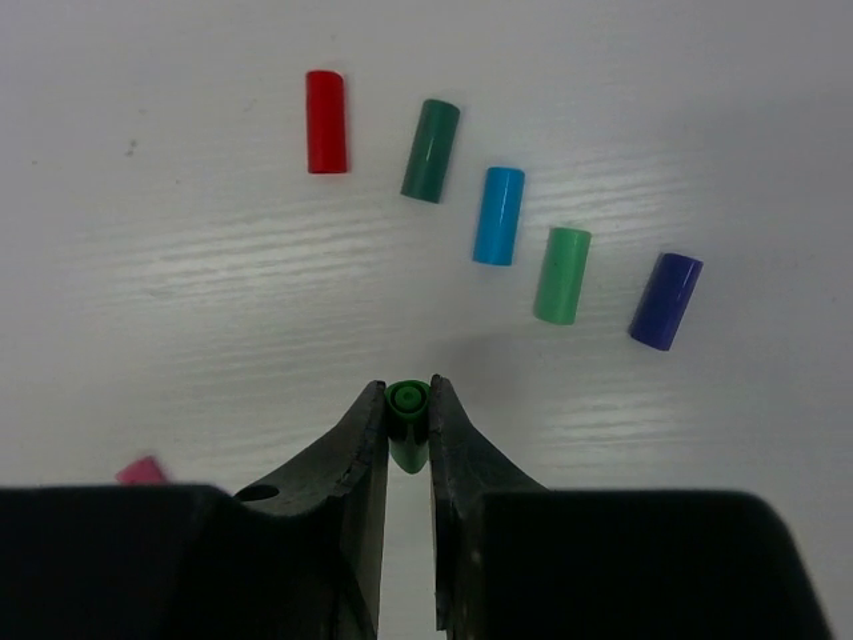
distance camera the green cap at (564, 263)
16.7 centimeters
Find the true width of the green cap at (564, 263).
1.3 centimeters
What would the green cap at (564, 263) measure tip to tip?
3.0 centimeters
